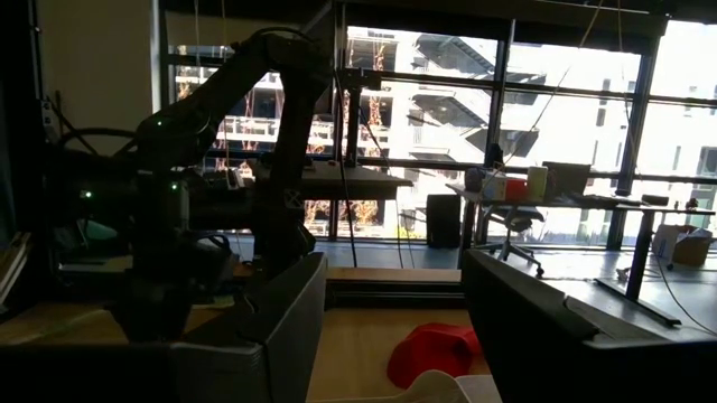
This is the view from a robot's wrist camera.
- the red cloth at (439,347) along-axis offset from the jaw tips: 26 cm
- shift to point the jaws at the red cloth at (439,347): right by 8 cm; down by 27 cm
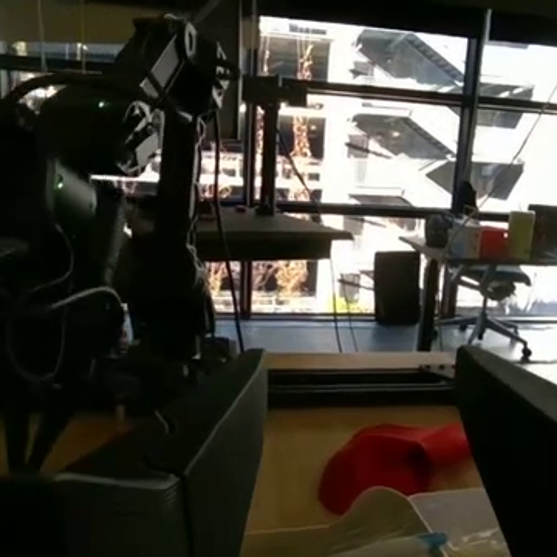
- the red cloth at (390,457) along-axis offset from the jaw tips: 27 cm
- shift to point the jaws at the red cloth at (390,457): right by 5 cm; down by 26 cm
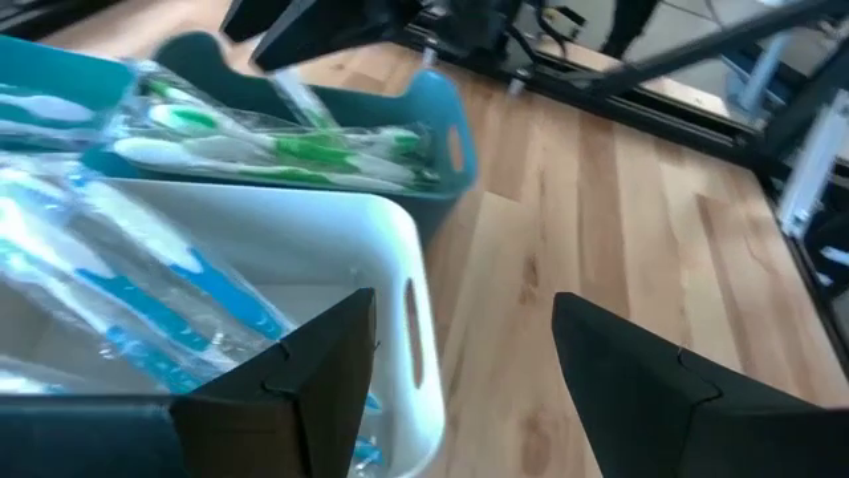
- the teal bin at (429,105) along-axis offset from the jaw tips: 27 cm
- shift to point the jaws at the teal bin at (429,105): left by 1 cm; up by 4 cm
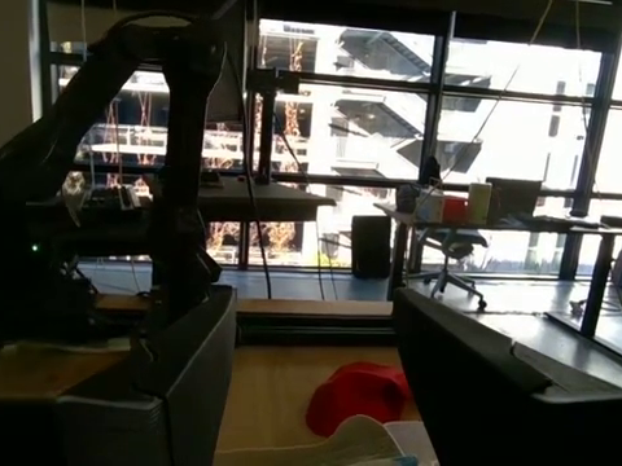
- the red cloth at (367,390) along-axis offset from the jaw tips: 26 cm
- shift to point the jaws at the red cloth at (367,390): right by 8 cm; down by 26 cm
